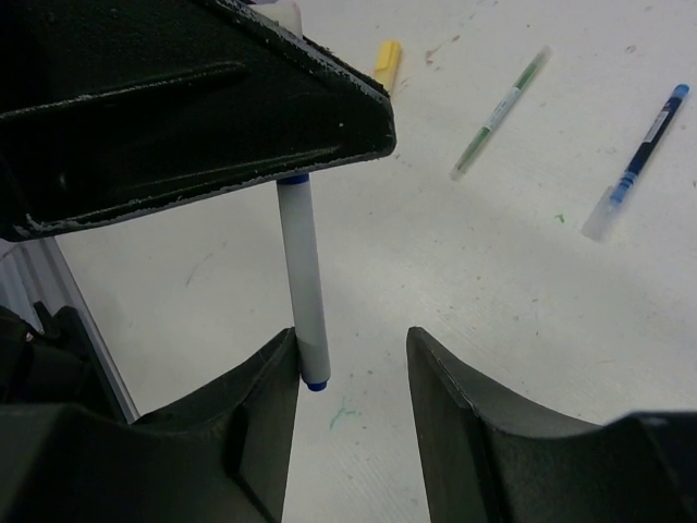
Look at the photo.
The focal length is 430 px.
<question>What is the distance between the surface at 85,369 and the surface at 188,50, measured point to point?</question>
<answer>Somewhere around 0.448 meters.</answer>
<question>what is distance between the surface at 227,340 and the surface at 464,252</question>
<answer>0.230 meters or so.</answer>
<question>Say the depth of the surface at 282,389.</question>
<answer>Depth: 0.114 meters.</answer>
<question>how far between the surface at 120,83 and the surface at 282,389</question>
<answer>Best guess: 0.080 meters.</answer>
